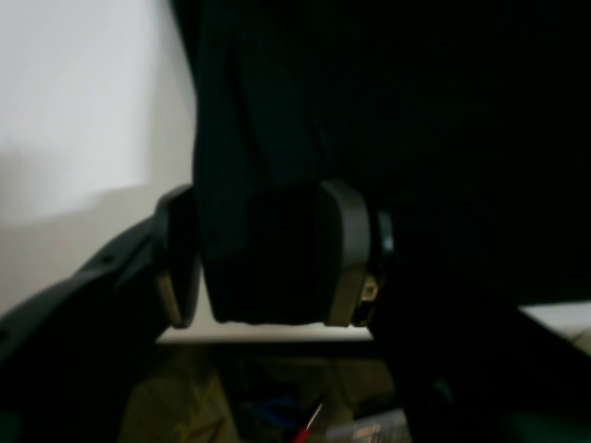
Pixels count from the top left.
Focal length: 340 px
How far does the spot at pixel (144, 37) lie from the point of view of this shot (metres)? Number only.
0.117
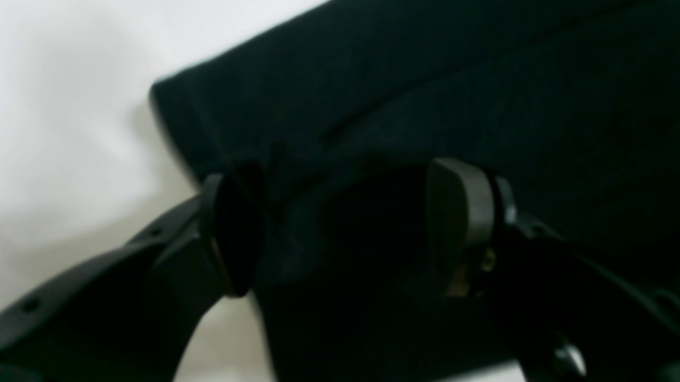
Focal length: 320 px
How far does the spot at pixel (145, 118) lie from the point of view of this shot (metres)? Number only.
0.144
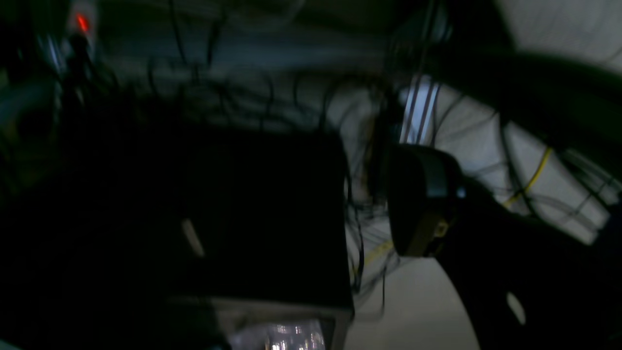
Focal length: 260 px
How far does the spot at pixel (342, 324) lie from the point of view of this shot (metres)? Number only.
0.242
